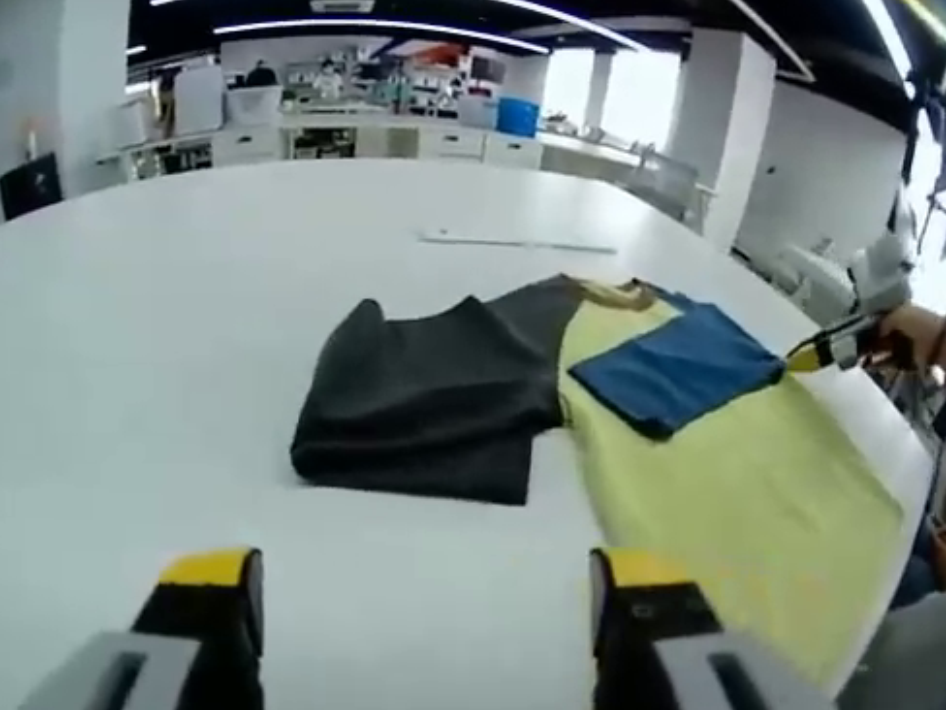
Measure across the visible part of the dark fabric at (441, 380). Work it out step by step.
True size ≈ 15.6 cm
Edges: (317, 368), (556, 393)
Size in the image = √((556 - 317)² + (393 - 368)²) = 240 px
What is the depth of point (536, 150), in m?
2.216
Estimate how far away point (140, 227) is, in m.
0.518
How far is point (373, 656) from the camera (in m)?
0.135
